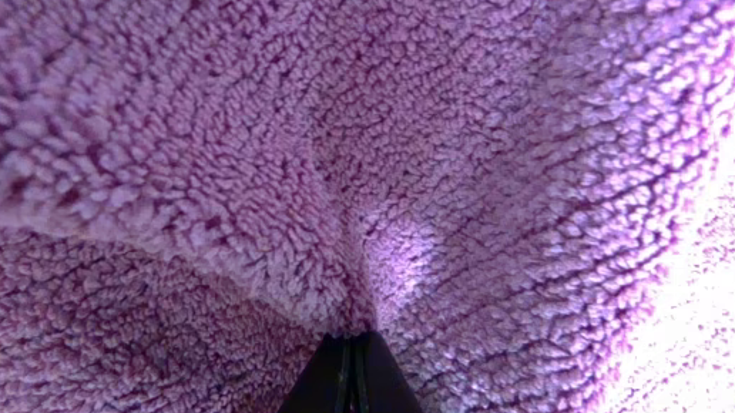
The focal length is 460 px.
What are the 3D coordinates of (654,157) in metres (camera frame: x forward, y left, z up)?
(0.079, -0.048, 0.008)

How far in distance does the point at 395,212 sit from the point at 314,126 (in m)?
0.023

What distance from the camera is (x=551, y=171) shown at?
0.083m

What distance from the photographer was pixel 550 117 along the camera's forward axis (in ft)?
0.266

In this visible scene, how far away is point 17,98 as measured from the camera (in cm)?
6.0

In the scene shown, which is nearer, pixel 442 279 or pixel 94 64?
pixel 94 64

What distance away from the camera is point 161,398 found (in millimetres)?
83

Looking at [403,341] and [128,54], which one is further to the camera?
[403,341]

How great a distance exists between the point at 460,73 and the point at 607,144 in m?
0.028

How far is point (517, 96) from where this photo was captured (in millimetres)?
84

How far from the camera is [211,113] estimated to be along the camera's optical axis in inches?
2.89

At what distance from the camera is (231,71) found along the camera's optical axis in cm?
7.3

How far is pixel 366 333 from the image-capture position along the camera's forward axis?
9.0cm

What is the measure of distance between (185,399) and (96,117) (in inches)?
2.09

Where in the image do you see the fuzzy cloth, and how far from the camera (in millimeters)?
[318,118], 83 millimeters

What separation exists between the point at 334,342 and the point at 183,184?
0.039 m

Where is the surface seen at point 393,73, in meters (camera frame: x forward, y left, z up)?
(0.083, -0.005, 0.024)

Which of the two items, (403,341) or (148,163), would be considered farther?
(403,341)
